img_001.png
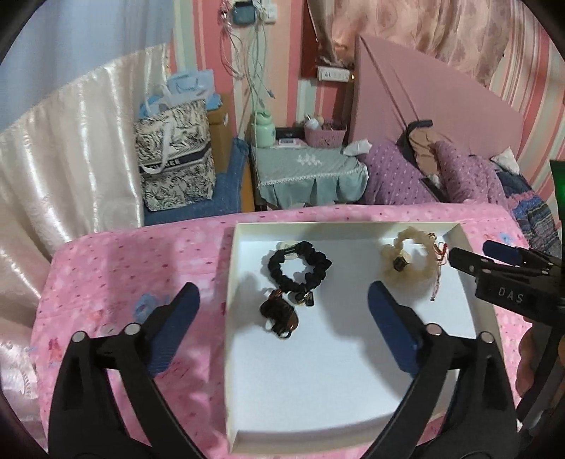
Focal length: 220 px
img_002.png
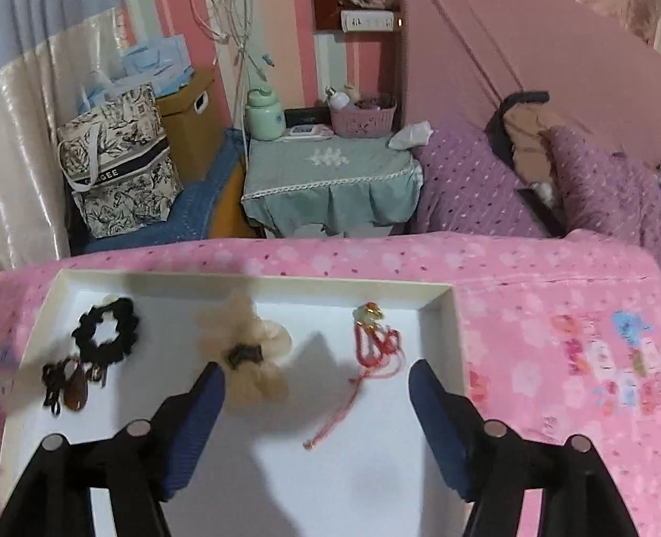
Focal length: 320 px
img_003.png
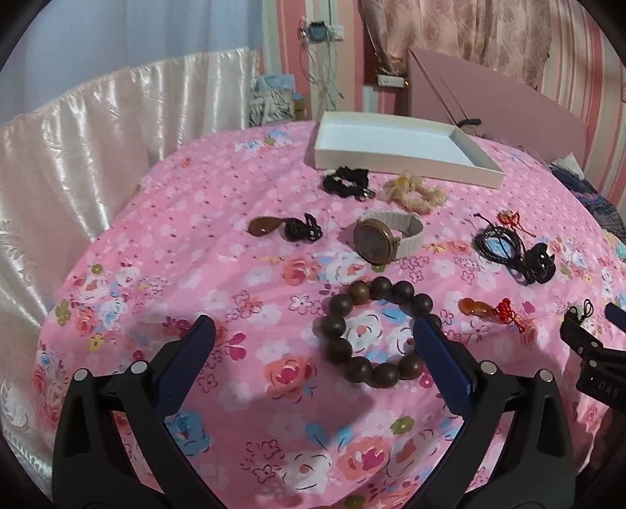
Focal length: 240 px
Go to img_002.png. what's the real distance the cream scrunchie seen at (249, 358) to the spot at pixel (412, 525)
Roughly 14.6 centimetres
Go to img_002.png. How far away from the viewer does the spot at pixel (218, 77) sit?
Roughly 81.4 centimetres
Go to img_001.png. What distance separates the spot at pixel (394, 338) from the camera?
Roughly 7.7 centimetres
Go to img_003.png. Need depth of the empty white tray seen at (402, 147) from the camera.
Roughly 41.9 centimetres
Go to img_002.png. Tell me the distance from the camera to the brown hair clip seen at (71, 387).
Roughly 17.4 centimetres
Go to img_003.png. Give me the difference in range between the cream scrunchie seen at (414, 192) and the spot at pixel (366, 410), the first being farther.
Roughly 17.2 centimetres
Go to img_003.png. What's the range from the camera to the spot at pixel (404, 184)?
Roughly 28.4 centimetres
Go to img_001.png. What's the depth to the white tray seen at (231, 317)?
Roughly 18.6 centimetres
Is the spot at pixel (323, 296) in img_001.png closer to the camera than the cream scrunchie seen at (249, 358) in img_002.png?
No
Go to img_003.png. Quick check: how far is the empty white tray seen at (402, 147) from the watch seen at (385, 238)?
Roughly 30.8 centimetres
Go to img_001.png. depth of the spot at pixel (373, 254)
Roughly 25.6 centimetres
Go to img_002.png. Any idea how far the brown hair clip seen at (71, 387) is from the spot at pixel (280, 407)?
Roughly 16.6 centimetres
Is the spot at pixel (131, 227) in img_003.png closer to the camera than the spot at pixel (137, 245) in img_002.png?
Yes
